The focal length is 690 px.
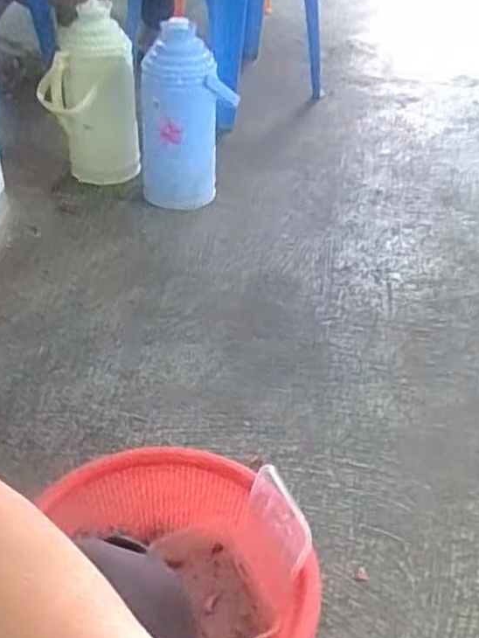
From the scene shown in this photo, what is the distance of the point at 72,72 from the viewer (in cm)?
145.8

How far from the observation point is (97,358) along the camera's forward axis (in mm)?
1163

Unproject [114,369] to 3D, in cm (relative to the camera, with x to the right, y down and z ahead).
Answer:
(-20.7, 8.4, 114.4)

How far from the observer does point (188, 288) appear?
1330 millimetres

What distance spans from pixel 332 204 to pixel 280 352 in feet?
1.681

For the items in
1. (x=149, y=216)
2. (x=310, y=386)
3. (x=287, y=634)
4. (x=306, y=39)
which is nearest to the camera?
(x=287, y=634)

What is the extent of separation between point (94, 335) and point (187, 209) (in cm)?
47.2

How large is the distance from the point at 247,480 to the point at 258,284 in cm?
59.3

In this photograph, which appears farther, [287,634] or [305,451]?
[305,451]

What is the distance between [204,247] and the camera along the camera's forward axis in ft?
4.855

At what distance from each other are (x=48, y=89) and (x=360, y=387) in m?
0.960

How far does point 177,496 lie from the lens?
0.847 meters

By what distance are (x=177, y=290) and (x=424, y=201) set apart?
65.3 centimetres

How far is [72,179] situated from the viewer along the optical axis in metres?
1.608

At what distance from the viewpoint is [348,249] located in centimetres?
145.3

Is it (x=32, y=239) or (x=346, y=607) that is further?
(x=32, y=239)

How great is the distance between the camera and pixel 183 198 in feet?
5.091

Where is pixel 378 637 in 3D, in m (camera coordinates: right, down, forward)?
(0.164, 0.377, 0.817)

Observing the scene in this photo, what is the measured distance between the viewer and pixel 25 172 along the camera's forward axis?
162.2 cm

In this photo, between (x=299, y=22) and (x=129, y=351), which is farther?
(x=299, y=22)

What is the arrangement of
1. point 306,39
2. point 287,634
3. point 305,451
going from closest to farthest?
point 287,634 → point 305,451 → point 306,39

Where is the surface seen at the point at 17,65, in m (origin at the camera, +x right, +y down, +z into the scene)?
(-0.707, -0.809, 2.217)

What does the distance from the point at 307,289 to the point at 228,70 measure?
101.2cm
